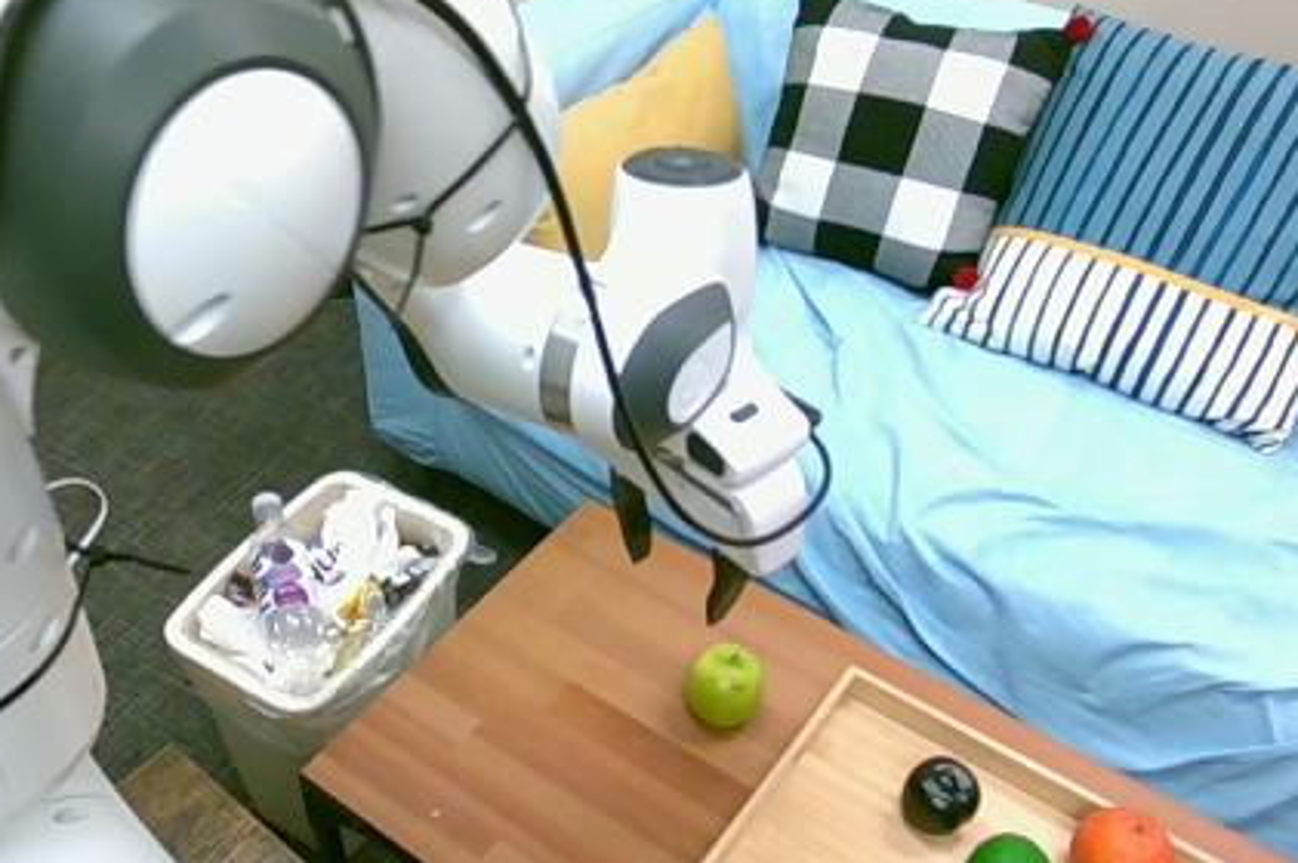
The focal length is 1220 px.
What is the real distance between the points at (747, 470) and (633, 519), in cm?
19.7
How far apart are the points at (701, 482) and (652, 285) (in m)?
0.190
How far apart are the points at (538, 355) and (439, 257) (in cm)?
19.2
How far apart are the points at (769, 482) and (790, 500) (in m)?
0.022
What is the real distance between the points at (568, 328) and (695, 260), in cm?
8.2
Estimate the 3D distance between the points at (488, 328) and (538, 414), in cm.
5.7
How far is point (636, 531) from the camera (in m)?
0.941
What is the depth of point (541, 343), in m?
0.670
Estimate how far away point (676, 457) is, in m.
0.827
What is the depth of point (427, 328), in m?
0.690
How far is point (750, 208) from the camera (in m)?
0.696
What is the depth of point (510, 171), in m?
0.458
